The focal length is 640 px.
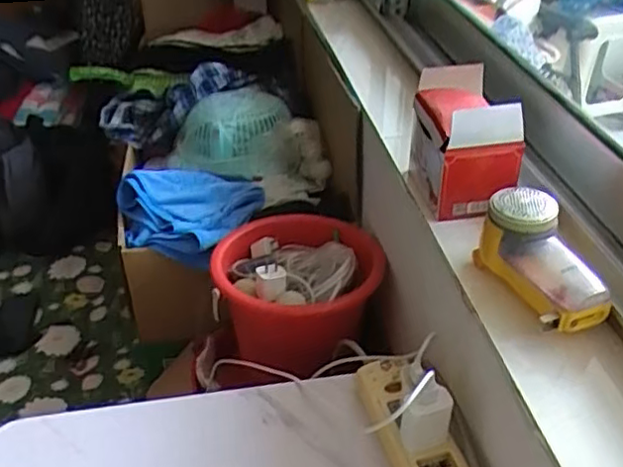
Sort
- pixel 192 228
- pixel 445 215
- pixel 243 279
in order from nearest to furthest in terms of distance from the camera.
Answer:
pixel 445 215
pixel 243 279
pixel 192 228

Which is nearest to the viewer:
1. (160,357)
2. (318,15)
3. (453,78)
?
(453,78)

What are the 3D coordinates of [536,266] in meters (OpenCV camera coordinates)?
(0.182, 0.027, 0.519)

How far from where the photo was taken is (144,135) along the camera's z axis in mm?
1227

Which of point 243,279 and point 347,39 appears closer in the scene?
point 243,279

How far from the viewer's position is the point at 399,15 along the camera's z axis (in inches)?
40.46

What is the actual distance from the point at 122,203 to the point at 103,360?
304 millimetres

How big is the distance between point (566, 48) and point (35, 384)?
197.5 centimetres

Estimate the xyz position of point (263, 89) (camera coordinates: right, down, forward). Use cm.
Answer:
(-9.9, -30.0, 133.6)

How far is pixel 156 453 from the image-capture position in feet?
1.919

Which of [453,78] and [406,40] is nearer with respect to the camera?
[453,78]

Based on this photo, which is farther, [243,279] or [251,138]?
[251,138]

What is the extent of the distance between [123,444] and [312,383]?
0.627 feet

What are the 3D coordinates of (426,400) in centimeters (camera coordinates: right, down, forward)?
(9.5, 13.8, 53.1)

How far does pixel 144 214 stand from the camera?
38.01 inches

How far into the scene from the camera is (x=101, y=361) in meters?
1.101

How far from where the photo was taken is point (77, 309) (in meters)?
1.239

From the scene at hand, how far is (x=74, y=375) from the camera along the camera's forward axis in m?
1.077

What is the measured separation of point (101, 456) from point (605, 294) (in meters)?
0.455

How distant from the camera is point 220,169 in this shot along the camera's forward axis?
1.073m

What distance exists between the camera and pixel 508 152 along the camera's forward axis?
1.982ft

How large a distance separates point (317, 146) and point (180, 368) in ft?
1.439

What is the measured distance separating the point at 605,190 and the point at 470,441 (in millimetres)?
307
